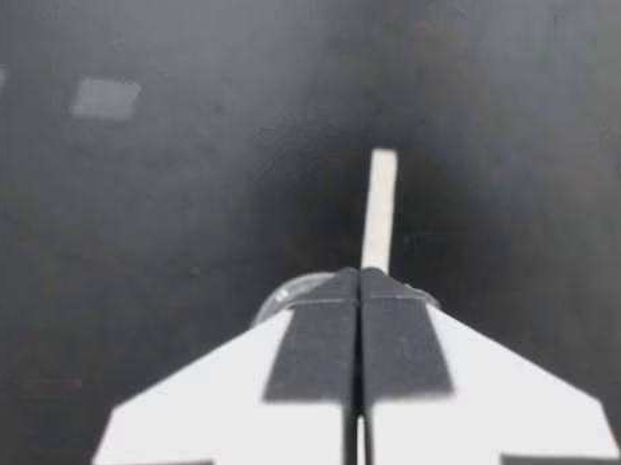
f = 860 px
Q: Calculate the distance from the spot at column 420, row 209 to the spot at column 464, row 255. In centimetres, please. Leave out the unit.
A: 2
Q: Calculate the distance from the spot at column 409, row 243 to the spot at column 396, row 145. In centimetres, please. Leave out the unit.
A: 4
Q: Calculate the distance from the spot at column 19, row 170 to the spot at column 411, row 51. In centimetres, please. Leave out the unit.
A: 15
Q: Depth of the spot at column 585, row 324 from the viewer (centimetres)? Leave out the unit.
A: 28
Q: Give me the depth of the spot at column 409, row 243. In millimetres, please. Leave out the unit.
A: 297
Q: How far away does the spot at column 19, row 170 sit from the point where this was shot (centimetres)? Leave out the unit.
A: 31
